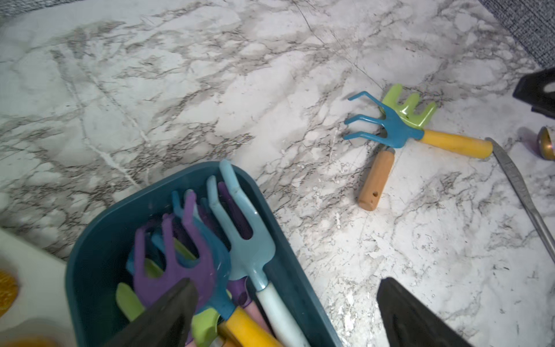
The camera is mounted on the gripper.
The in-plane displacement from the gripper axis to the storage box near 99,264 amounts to 15.9 cm to the left and 5.0 cm down.
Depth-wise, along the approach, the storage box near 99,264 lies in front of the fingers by 5.5 cm.
